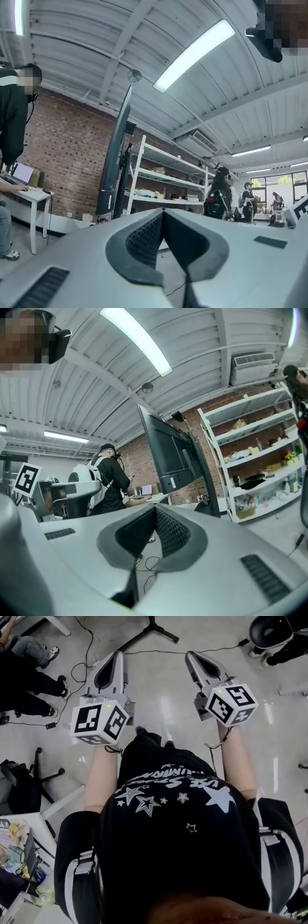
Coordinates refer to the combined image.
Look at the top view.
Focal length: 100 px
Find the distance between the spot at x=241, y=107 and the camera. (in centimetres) It's 141.4 centimetres away.
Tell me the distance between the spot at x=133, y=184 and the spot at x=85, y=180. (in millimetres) That's roughly 950 millimetres.
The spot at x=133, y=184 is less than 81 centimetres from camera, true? no
